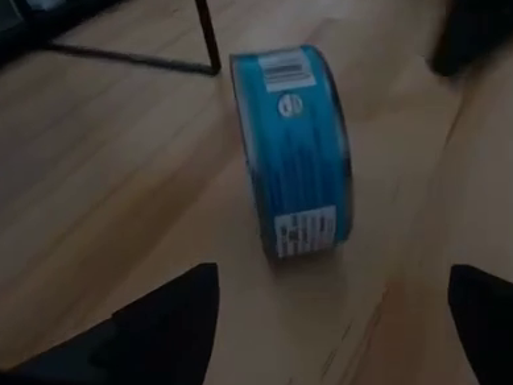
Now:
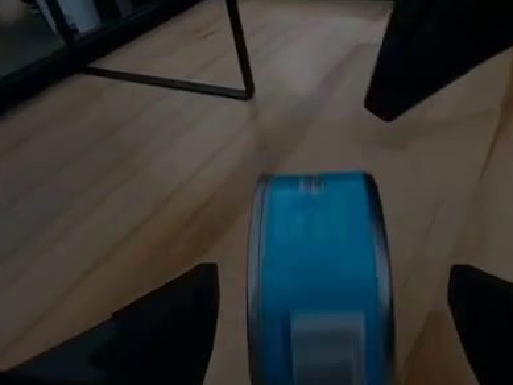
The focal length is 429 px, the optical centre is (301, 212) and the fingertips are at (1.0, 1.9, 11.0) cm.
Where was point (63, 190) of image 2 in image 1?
[24, 167]
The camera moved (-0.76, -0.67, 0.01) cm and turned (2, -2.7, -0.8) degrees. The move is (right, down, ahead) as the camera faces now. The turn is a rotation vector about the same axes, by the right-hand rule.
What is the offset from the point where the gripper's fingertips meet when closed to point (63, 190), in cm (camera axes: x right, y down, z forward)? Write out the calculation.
Same point in image 1: (24, 167)
Lens distortion: small, but there's too little parallax to triangulate reliably
Depth ≈ 27.2 cm
Right of the camera = (x - centre x) · depth / focal length = (63 - 301) · 27.2 / 429 = -15.1 cm
Down from the camera = (y - centre y) · depth / focal length = (190 - 212) · 27.2 / 429 = -1.4 cm
From the fingertips = (right, down, depth) - fingertips = (-15.1, -1.4, 27.2) - (1.0, 1.9, 11.0) = (-16.1, -3.3, 16.2) cm
Is that point where the fingertips would close? no
